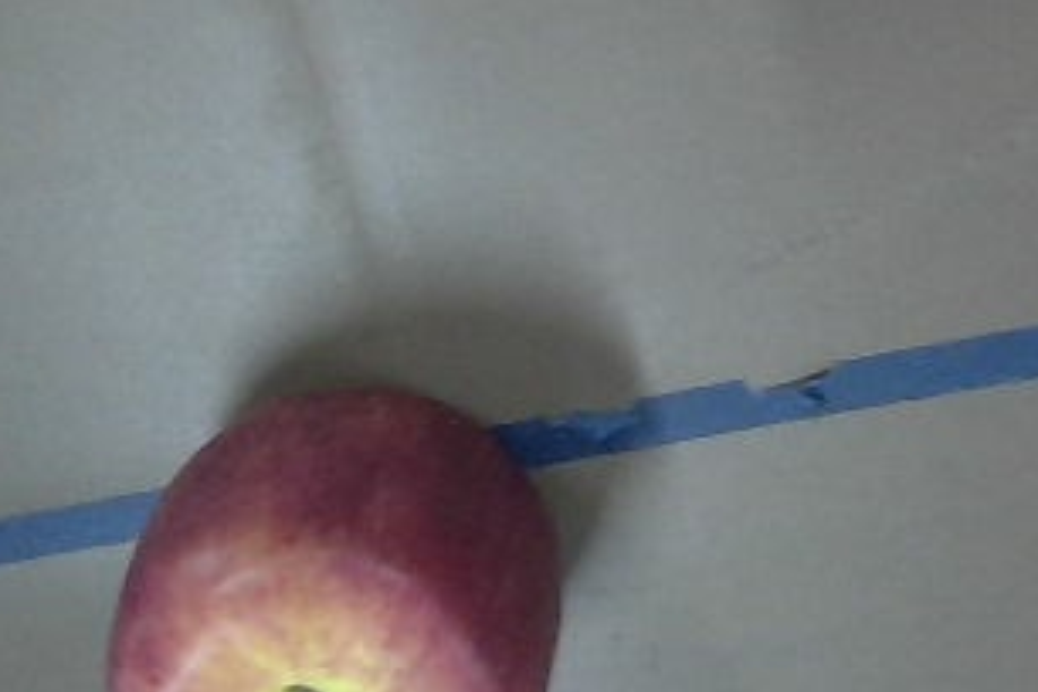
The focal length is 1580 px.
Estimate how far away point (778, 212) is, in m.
0.264
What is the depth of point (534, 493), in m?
0.280
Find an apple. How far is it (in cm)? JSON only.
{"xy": [334, 629], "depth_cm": 23.6}
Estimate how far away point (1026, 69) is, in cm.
24.9
